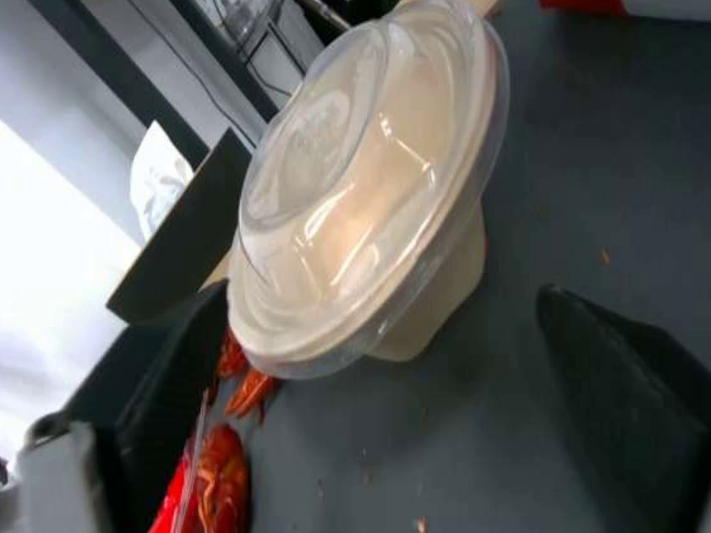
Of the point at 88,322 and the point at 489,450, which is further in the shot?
the point at 88,322

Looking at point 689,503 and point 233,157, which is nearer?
point 689,503

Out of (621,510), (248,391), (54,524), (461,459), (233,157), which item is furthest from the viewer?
(233,157)

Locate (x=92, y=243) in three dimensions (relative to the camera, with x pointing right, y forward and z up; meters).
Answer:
(-0.381, 0.579, 0.025)

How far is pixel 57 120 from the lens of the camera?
1.983ft

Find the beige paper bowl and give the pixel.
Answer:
[372, 187]

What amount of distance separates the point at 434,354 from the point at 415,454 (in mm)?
36

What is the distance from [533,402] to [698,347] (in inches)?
1.86

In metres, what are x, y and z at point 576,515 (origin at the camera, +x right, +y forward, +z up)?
(0.063, 0.116, -0.053)

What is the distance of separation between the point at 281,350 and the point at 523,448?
8.5cm

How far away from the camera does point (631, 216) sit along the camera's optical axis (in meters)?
0.145

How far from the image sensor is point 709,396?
7.7 centimetres

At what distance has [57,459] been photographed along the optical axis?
6.5cm

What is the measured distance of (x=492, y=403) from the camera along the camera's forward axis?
15.3 cm

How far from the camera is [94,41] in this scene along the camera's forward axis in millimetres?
626

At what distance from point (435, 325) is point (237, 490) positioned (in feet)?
0.407

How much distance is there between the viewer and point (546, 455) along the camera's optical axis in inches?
5.10

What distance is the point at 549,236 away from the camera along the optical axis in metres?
0.169
